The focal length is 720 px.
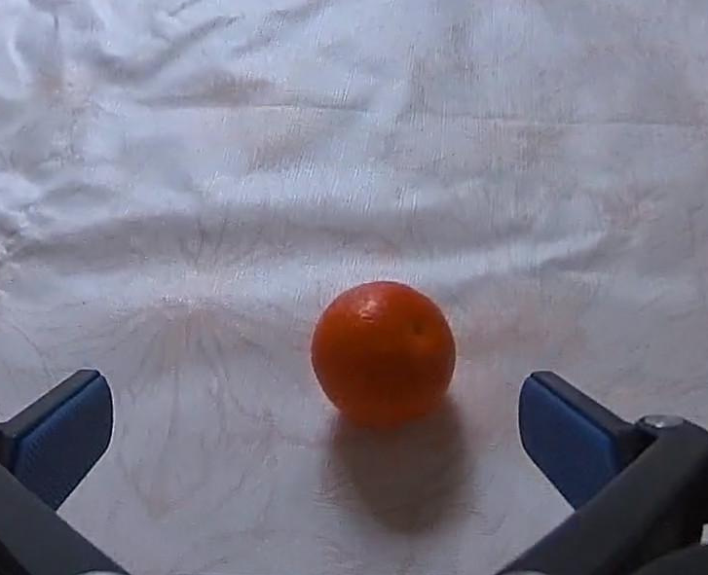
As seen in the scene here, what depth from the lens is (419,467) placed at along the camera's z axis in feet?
0.604

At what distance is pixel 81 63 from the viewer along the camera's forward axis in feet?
0.944

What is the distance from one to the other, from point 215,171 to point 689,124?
0.568 ft

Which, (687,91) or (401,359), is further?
(687,91)

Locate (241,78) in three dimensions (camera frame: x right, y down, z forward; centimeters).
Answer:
(-4.4, -8.2, 27.5)

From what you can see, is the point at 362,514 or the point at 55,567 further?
the point at 362,514

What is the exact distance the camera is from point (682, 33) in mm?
271

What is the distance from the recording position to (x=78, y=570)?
62 millimetres

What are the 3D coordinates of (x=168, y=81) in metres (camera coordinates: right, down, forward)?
(-0.075, -0.083, 0.279)

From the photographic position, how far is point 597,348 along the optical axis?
0.198 metres

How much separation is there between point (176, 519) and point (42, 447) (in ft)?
0.279

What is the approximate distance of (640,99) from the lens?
25.2 centimetres

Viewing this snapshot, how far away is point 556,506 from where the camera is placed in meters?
0.175

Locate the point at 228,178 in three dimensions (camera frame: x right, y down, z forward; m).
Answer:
(-0.043, -0.037, 0.246)

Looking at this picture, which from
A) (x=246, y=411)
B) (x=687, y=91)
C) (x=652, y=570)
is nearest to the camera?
(x=652, y=570)

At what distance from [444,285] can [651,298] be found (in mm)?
63

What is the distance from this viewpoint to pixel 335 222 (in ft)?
0.759

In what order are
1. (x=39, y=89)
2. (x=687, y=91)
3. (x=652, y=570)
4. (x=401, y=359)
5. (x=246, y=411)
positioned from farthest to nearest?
(x=39, y=89), (x=687, y=91), (x=246, y=411), (x=401, y=359), (x=652, y=570)

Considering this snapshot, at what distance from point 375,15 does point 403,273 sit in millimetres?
135

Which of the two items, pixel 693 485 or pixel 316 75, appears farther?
pixel 316 75

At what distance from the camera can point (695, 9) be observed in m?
0.279
